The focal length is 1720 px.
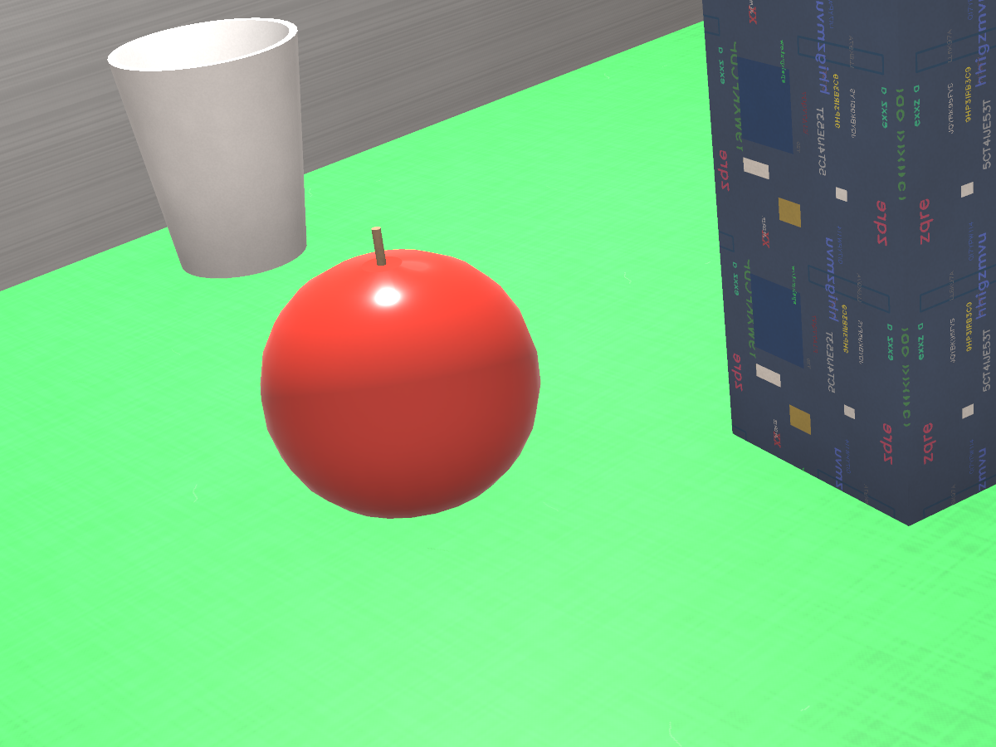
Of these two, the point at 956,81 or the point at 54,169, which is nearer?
the point at 956,81

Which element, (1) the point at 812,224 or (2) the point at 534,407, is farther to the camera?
(2) the point at 534,407

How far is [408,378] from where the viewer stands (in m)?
0.43

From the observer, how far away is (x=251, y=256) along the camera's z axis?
2.138ft

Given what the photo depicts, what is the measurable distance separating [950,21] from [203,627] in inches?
9.15

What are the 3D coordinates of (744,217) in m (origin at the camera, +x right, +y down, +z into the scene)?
(0.065, -0.041, 0.453)

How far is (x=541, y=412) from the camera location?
1.706ft

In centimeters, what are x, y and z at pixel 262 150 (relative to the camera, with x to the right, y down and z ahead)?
(-8.7, -8.2, 63.4)

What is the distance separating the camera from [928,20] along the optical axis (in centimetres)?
38.5

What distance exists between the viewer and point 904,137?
393mm

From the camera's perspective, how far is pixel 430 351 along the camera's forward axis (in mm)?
433

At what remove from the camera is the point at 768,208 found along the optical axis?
44.3 centimetres

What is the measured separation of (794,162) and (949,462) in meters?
0.09

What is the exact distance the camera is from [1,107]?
0.84 metres

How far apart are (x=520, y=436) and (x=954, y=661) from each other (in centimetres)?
12.8

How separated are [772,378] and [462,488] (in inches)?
3.55

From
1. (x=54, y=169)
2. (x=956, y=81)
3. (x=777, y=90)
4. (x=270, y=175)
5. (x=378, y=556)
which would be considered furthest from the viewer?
(x=54, y=169)
